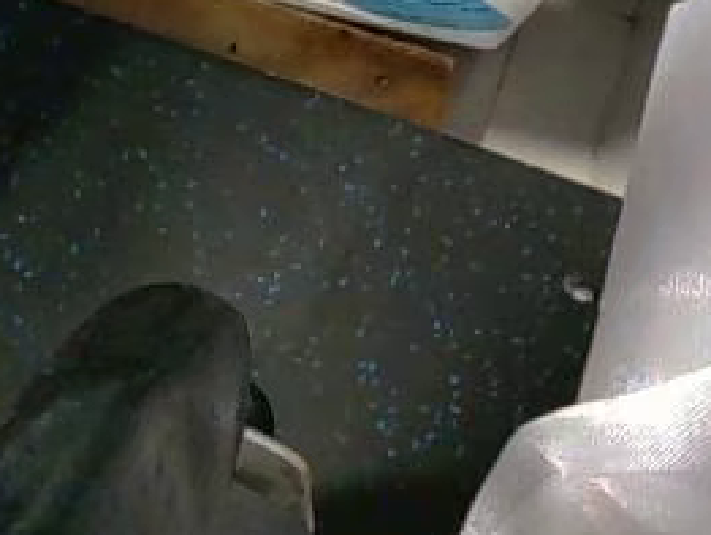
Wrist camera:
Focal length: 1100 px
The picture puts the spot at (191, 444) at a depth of 8.4 centimeters.
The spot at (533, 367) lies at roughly 63.5 centimeters from the camera.
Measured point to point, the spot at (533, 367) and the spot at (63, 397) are 57.5 centimeters apart.
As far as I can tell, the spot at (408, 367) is 63.4 centimeters from the camera.
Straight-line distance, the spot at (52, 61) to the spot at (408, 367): 26.8 centimeters.
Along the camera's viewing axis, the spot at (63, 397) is 7.5 centimeters out.
